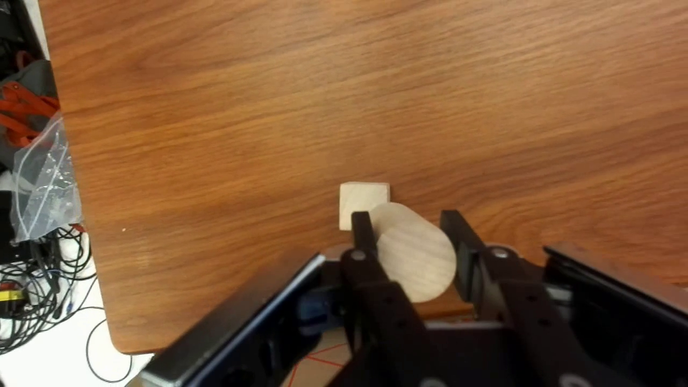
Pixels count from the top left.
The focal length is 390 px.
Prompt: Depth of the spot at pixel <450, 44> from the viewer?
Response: 9.6 in

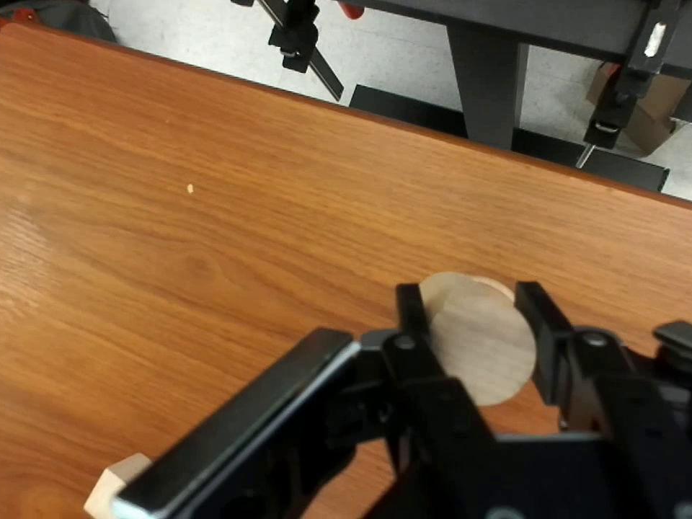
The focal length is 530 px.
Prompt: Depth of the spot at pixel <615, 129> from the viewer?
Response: 14.3 in

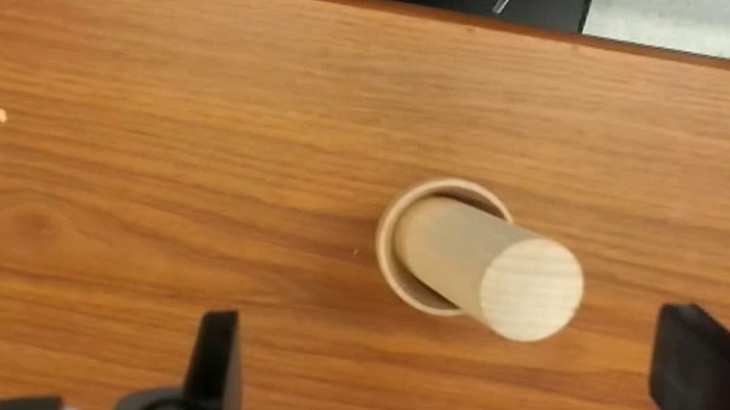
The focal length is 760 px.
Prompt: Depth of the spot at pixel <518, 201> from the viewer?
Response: 13.1 in

